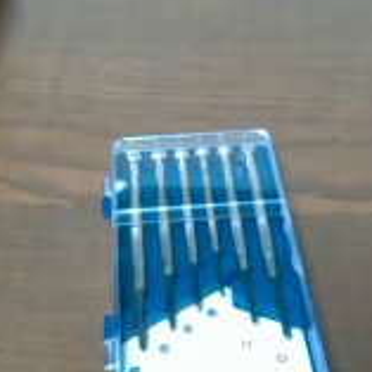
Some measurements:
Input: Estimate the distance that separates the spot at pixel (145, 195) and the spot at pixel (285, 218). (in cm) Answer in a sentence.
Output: The direct distance between the spot at pixel (145, 195) and the spot at pixel (285, 218) works out to 5.7 cm.
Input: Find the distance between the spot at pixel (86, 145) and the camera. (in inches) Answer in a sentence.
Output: The distance between the lens and the spot at pixel (86, 145) is 14.0 in.
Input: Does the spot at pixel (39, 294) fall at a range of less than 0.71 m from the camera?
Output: Yep.
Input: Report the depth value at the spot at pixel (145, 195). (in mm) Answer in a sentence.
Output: The z-distance from the camera to the spot at pixel (145, 195) is 312 mm.
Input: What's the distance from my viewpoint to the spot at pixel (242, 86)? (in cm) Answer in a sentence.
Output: The spot at pixel (242, 86) has a depth from the camera of 38.9 cm.
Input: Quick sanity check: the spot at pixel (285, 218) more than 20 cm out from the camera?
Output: Yep.
